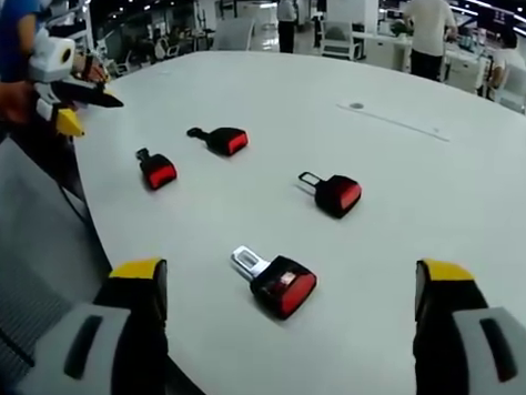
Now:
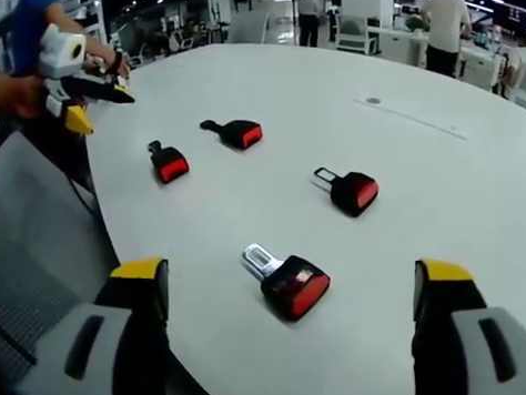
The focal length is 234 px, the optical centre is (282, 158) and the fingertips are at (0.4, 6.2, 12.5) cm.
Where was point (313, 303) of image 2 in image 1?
[301, 301]
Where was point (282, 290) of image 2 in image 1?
[271, 289]
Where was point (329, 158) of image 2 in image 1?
[312, 162]
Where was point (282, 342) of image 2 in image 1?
[273, 341]
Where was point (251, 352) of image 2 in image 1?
[243, 351]
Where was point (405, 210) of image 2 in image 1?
[389, 211]
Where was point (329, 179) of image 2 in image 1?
[313, 182]
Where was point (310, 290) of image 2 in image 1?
[297, 289]
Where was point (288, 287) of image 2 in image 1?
[277, 287]
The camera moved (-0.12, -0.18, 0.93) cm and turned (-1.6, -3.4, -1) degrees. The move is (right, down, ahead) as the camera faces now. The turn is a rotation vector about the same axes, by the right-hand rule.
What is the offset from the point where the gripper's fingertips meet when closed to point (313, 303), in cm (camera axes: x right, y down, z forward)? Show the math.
In image 1: (301, 301)
Lens distortion: large, but it has little effect on this depth
Without the rotation = (301, 301) rotated by (1.6, 3.4, 1) degrees = (312, 293)
Disparity in y = 293 − 303 = -10 px
Pixels from centre = 293 − 158 = 135 px
Depth = (focal length × move down − pixels from centre × move ahead) ÷ disparity = (234 × (-0.18) − 135 × 0.93) ÷ (-10) = (-42.12 − 125.55) ÷ (-10) = -167.67 ÷ (-10) = 16.8 cm
Right of the camera ≈ 2.6 cm
Down from the camera ≈ 12.1 cm
From the fingertips = (right, down, depth) − fingertips = (2.6, 12.1, 16.8) − (0.4, 6.2, 12.5) = (2.2, 5.9, 4.3) cm
Between the fingers? no
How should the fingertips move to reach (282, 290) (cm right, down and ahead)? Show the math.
In image 1: (271, 289)
Lens distortion: too large to triangulate
Depth ≈ 17.3 cm
Right of the camera ≈ 0.0 cm
Down from the camera ≈ 10.9 cm
From the fingertips = (right, down, depth) − fingertips = (0.0, 10.9, 17.3) − (0.4, 6.2, 12.5) = (-0.4, 4.7, 4.8) cm
Between the fingers? no
